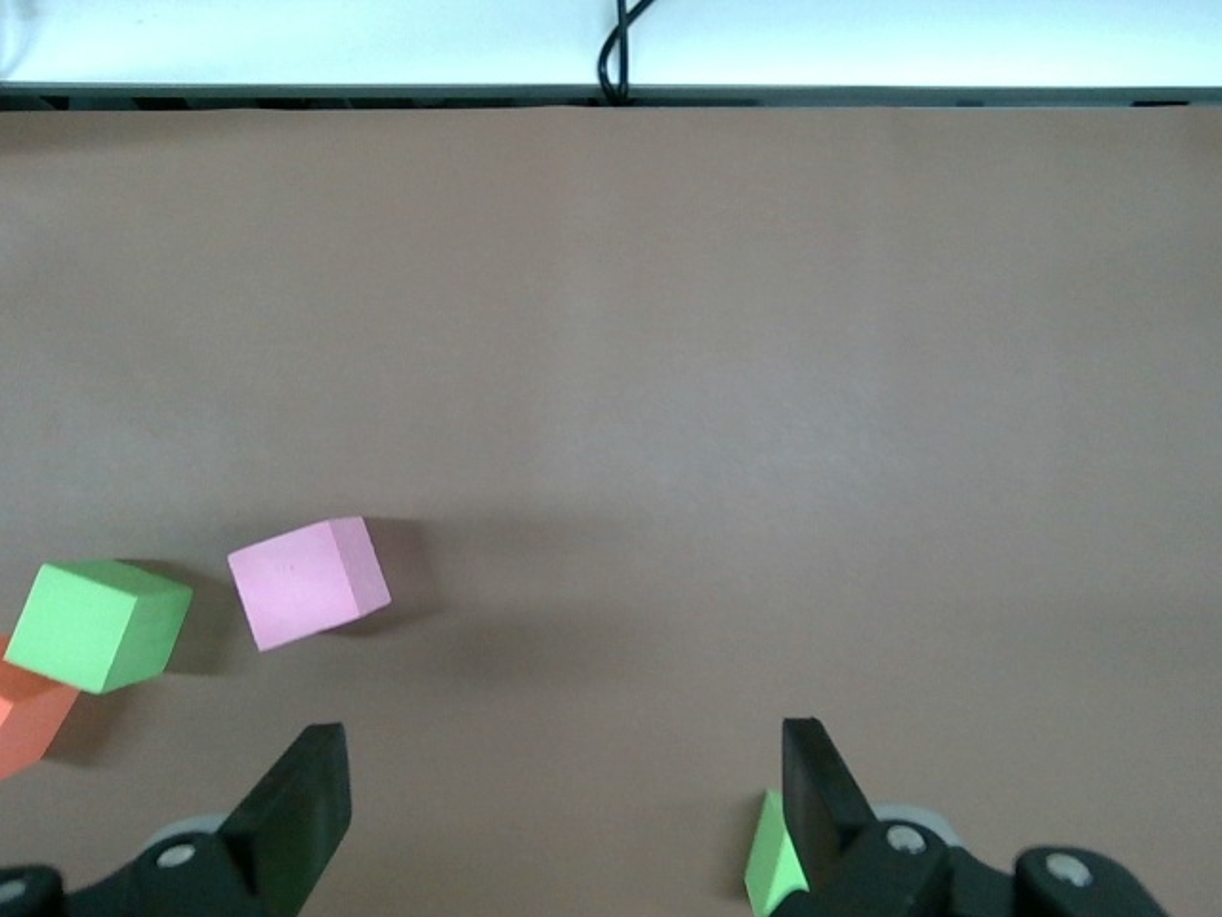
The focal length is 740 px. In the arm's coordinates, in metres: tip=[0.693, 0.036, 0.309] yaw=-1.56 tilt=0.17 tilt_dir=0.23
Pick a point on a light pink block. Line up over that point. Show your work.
Light pink block: pixel (308, 581)
Where the gripper would land: (613, 577)
Offset right in the image ≈ -0.172 m
Offset up in the image ≈ 0.006 m
Image right, in the arm's axes = (cos(yaw), sin(yaw)) = (cos(-1.56), sin(-1.56)) = (0.011, -1.000)
Image up, in the arm's axes = (-sin(yaw), cos(yaw)) = (1.000, 0.011)
Move = offset right × image right + offset up × image up = -0.172 × (0.011, -1.000) + 0.006 × (1.000, 0.011) = (0.004, 0.172) m
Target = tip + move = (0.693, 0.036) + (0.004, 0.172) = (0.697, 0.208) m
Length of the move = √(0.004² + 0.172²) = 0.172 m
Lined up before moving (within 0.02 m)? 0.172 ≥ 0.02, so no
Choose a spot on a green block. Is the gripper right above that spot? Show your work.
Green block: pixel (100, 625)
Where the gripper would land: (613, 577)
Offset right in the image ≈ -0.294 m
Offset up in the image ≈ -0.019 m
Image right, in the arm's axes = (cos(yaw), sin(yaw)) = (cos(-1.56), sin(-1.56)) = (0.011, -1.000)
Image up, in the arm's axes = (-sin(yaw), cos(yaw)) = (1.000, 0.011)
Move = offset right × image right + offset up × image up = -0.294 × (0.011, -1.000) + (-0.019) × (1.000, 0.011) = (-0.022, 0.294) m
Target = tip + move = (0.693, 0.036) + (-0.022, 0.294) = (0.671, 0.330) m
Length of the move = √((-0.022)² + 0.294²) = 0.295 m
Lined up (within 0.02 m)? 0.295 ≥ 0.02, so no
